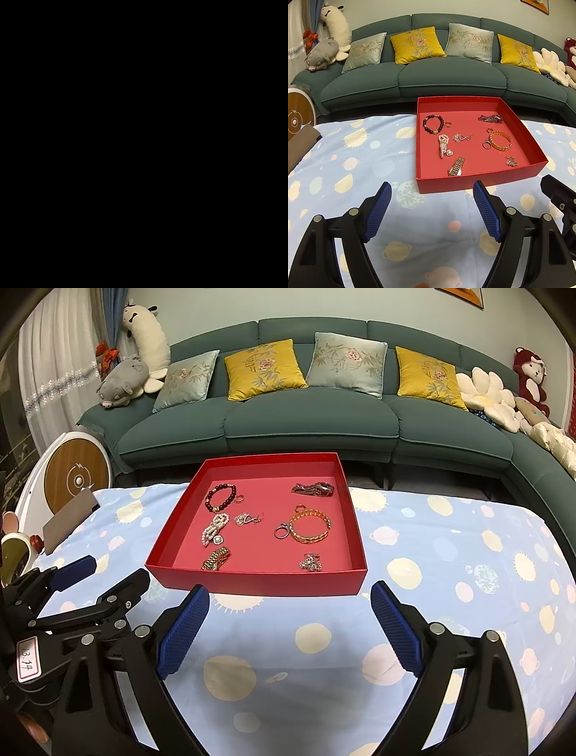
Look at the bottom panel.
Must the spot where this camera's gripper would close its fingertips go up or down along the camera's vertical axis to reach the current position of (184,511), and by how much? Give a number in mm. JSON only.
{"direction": "up", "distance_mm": 52}

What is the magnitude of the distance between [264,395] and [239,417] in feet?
0.852

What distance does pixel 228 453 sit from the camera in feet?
3.061

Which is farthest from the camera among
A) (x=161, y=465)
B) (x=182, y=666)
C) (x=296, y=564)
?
(x=161, y=465)

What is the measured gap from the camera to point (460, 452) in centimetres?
69.3

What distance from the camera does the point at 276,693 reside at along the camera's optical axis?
15.6cm

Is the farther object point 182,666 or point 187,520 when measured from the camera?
point 187,520

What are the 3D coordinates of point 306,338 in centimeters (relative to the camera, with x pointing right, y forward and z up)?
(11.3, 102.7, 113.7)

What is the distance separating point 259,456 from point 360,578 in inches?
10.62

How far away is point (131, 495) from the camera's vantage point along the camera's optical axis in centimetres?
40.0

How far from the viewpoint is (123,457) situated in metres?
0.968

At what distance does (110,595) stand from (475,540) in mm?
435

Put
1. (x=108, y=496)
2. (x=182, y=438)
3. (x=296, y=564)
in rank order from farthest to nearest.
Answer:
(x=182, y=438) → (x=108, y=496) → (x=296, y=564)

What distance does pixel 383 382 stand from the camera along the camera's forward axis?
3.095ft

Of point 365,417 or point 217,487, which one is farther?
point 365,417

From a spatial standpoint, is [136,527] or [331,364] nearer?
[136,527]

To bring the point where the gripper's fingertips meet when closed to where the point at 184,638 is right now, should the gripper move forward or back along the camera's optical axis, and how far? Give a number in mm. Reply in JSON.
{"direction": "back", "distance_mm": 54}

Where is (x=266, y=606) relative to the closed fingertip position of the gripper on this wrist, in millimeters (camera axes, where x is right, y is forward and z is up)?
(-24, 96, -55)

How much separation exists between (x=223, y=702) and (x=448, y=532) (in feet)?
1.189

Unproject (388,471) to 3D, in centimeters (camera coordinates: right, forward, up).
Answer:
(47.0, 95.6, 23.5)

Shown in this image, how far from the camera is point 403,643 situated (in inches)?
2.60

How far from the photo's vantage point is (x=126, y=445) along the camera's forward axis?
3.013 ft

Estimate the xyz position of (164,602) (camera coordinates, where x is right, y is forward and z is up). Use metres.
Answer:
(-0.153, 0.230, -0.100)

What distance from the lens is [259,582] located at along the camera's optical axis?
211mm

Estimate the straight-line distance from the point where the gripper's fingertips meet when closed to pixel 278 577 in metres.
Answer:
0.075

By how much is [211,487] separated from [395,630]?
38.6cm
